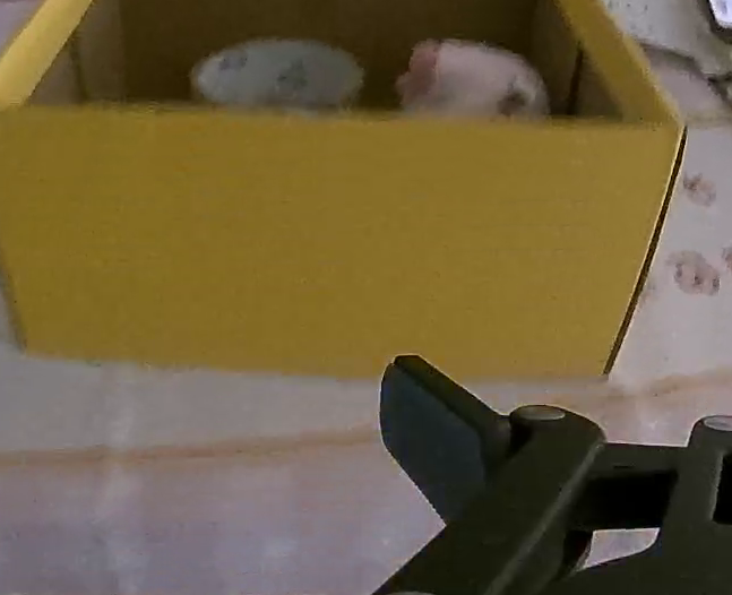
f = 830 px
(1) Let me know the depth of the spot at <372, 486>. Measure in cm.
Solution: 29.6 centimeters
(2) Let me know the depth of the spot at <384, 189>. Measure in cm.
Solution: 26.5 centimeters
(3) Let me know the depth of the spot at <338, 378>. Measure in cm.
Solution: 32.6 centimeters
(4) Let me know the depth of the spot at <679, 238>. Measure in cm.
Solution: 40.7 centimeters
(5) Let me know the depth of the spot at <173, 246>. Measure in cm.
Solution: 28.0 centimeters
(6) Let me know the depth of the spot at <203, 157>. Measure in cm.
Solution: 25.6 centimeters
